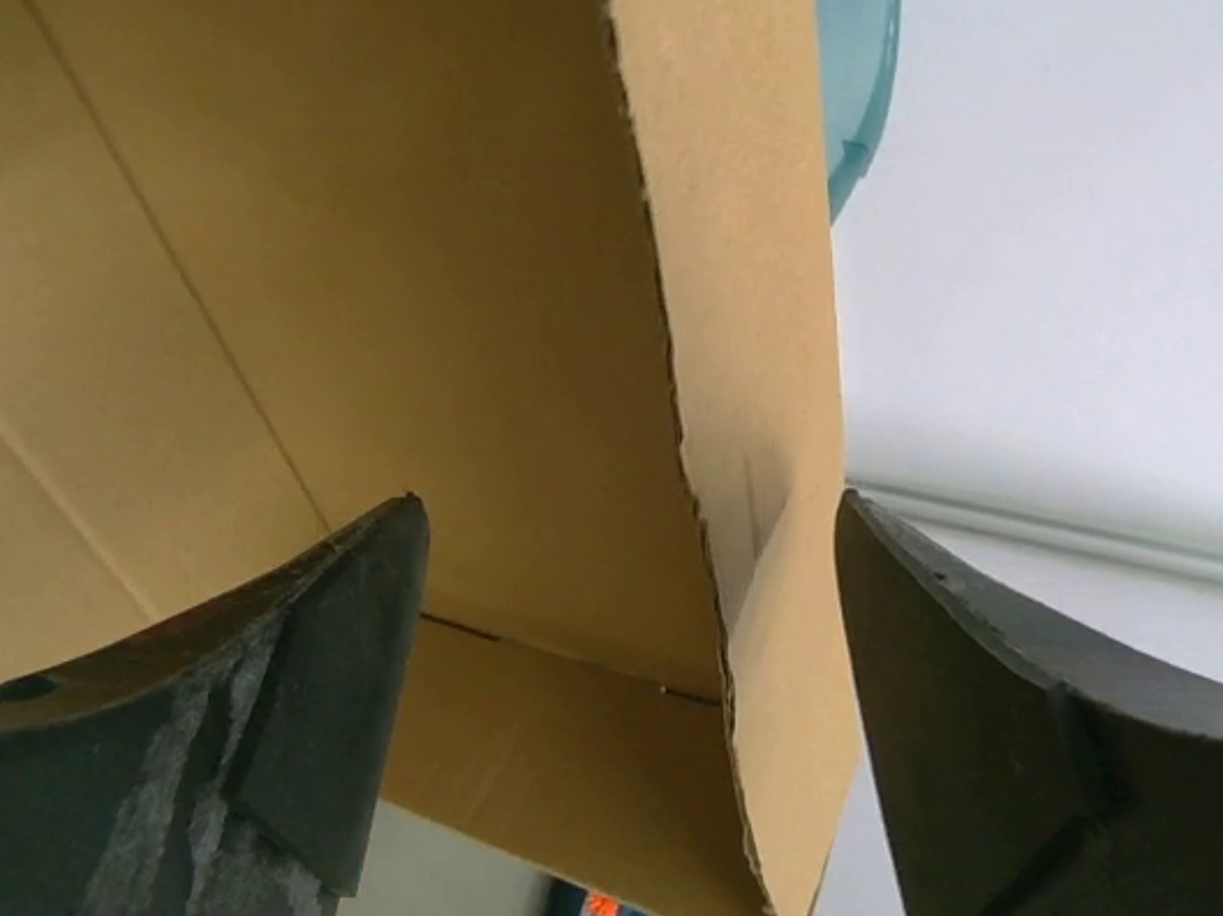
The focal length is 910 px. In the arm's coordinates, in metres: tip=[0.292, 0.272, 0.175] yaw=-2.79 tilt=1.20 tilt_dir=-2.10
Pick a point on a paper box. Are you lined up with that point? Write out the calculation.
Paper box: at (361, 165)
Going straight down, the gripper lands at: (629, 510)
Gap right in the picture: about 0.021 m (measured parallel to the ground, though from here the point appears left of the landing spot)
Gap up in the picture: about 0.055 m
Picture right, in the arm's axes = (cos(yaw), sin(yaw)) = (cos(-2.79), sin(-2.79)) = (-0.939, -0.344)
Picture up, in the arm's axes = (-sin(yaw), cos(yaw)) = (0.344, -0.939)
Move = gap right * picture right + gap up * picture up = 0.021 * (-0.939, -0.344) + 0.055 * (0.344, -0.939) = (-0.001, -0.059) m
Goal = tip + move = (0.292, 0.272) + (-0.001, -0.059) = (0.291, 0.213) m
Distance to move = sqrt((-0.001)^2 + (-0.059)^2) = 0.059 m
Lined up (within 0.02 m)? 0.059 >= 0.02, so no
